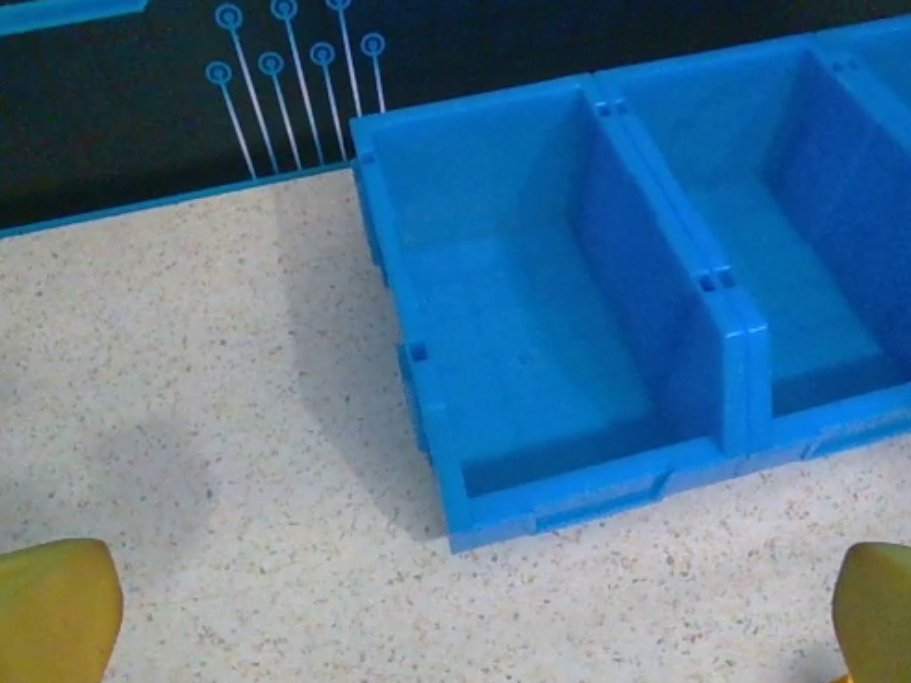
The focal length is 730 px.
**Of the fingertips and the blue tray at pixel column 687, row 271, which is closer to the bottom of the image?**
The fingertips are nearer the bottom of the image than the blue tray at pixel column 687, row 271.

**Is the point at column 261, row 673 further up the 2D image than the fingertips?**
No.

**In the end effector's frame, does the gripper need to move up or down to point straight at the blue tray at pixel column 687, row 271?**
It's down in the gripper's frame.

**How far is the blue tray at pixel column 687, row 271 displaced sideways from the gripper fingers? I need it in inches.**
Maybe 4.1 inches right.

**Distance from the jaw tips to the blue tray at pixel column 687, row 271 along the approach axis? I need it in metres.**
0.257 metres.

